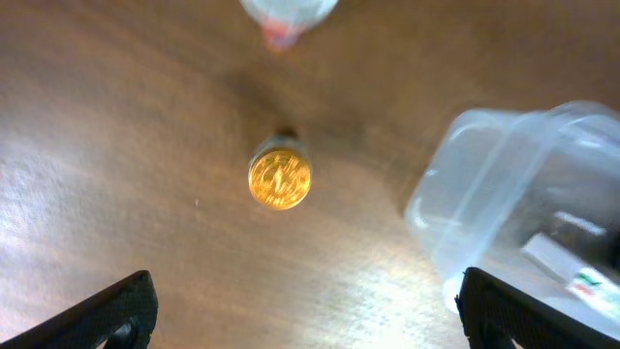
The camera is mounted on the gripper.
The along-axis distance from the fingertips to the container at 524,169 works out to 17.7 centimetres.
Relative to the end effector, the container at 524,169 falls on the right.
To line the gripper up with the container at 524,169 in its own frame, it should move 18.7 centimetres right and 4.3 centimetres down.
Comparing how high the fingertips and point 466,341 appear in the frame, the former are higher.
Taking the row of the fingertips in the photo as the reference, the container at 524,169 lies above it.
